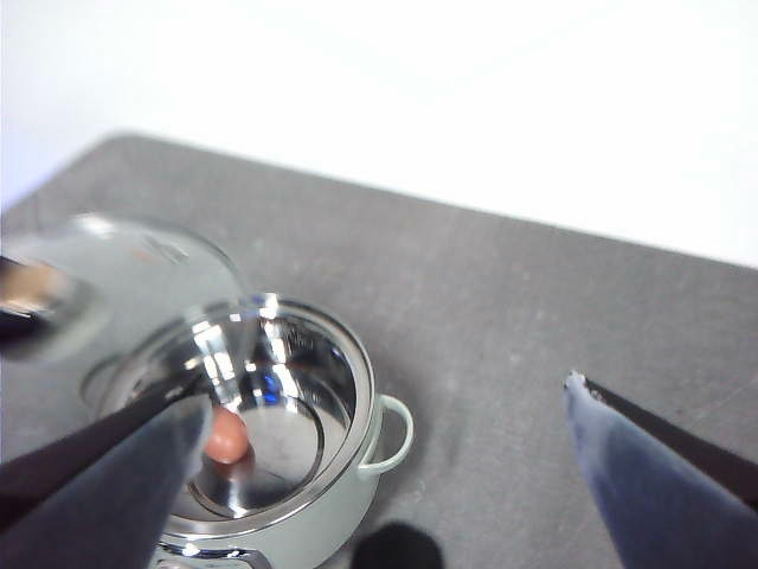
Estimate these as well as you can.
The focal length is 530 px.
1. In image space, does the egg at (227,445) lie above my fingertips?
No.
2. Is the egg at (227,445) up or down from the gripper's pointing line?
To aim directly at the egg at (227,445), the end effector must shift, in its own frame, down.
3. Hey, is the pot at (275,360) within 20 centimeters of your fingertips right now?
No.
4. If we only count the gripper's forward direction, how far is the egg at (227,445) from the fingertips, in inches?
Approx. 11.1 inches.
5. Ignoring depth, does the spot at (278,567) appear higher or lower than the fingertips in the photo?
In the photo, the spot at (278,567) appears lower than the fingertips.
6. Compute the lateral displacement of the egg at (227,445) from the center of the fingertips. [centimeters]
14.4 centimeters to the left to line up with the egg at (227,445).
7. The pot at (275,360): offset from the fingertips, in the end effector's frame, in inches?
The TCP reaches the pot at (275,360) after a tool-frame translation of 4.6 inches to the left, 8.1 inches down and 14.8 inches forward.
